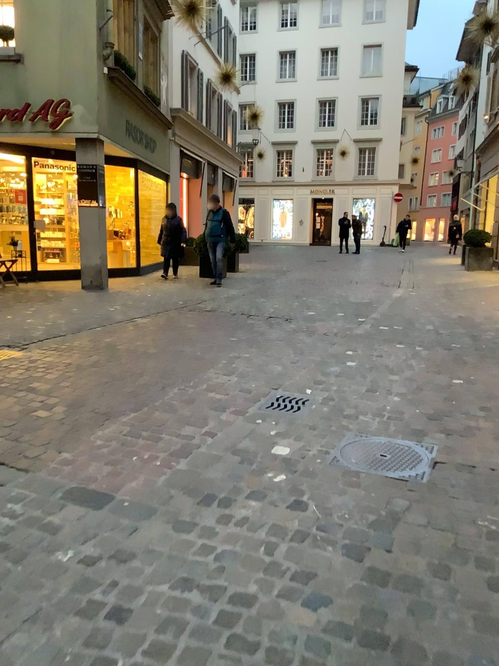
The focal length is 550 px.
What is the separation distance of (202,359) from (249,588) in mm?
3123

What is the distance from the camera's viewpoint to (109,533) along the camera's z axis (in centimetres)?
224

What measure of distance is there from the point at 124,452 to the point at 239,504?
0.83 m

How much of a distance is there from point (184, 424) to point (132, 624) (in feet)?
5.75

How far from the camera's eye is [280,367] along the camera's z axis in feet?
15.7

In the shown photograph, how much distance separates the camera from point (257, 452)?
305cm

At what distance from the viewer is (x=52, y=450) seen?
3014 mm

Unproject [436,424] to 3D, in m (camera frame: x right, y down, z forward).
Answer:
(1.18, 0.62, 3.47)

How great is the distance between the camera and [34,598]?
1.86 m

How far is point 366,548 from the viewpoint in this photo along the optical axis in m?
2.13

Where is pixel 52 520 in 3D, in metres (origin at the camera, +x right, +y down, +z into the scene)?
(-0.83, 0.82, 2.32)

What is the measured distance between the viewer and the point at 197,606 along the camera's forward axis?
1.80 metres

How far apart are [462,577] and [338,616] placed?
514 mm

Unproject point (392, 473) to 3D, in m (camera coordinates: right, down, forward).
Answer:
(0.73, 0.75, 2.79)

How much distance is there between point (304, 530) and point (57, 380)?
8.59 feet

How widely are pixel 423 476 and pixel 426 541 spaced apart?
604mm

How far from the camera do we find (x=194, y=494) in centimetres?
257

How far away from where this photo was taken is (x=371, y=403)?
12.8 feet
